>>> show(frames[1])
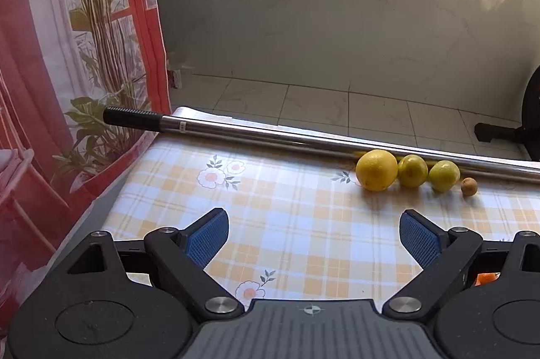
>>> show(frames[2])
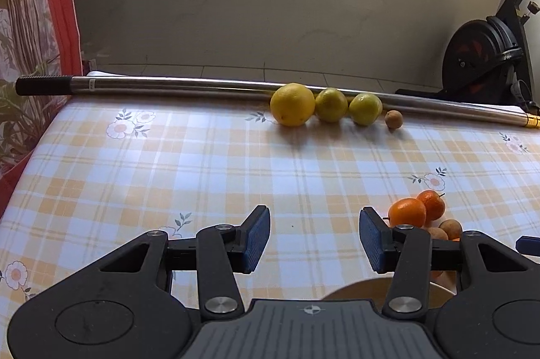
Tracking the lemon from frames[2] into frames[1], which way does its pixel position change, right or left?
right
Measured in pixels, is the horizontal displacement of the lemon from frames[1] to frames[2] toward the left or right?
left
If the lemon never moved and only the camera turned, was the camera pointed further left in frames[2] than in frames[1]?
no
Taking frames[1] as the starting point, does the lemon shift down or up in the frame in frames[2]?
up
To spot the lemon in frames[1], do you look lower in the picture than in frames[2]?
yes
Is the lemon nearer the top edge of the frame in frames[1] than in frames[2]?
no
